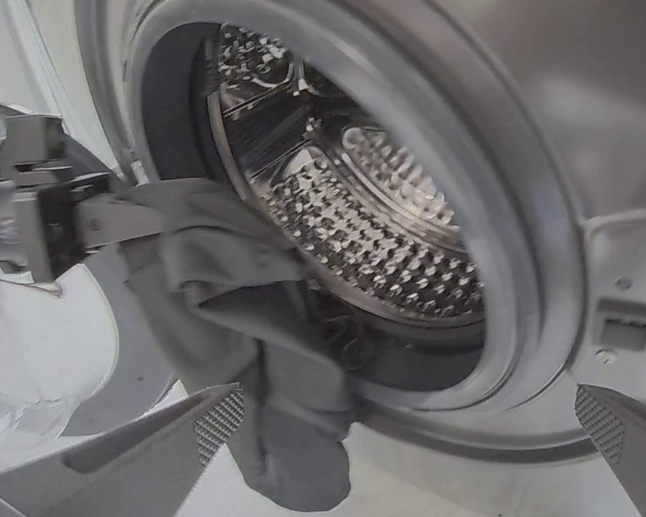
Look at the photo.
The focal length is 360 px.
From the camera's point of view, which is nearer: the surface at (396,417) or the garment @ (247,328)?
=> the garment @ (247,328)
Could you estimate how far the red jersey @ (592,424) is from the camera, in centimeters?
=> not visible
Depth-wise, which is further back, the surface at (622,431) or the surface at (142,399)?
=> the surface at (142,399)
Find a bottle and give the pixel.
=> not in view
